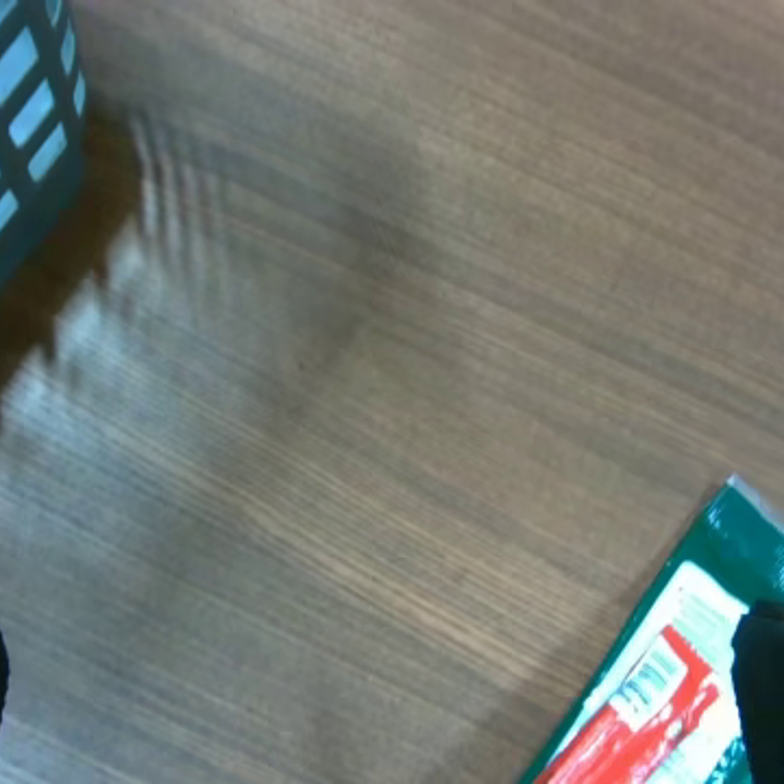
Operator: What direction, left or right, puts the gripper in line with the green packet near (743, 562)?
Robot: Right.
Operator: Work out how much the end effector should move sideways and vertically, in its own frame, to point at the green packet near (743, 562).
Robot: Right: 154 millimetres; down: 119 millimetres.
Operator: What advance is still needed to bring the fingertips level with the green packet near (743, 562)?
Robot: 161 millimetres.
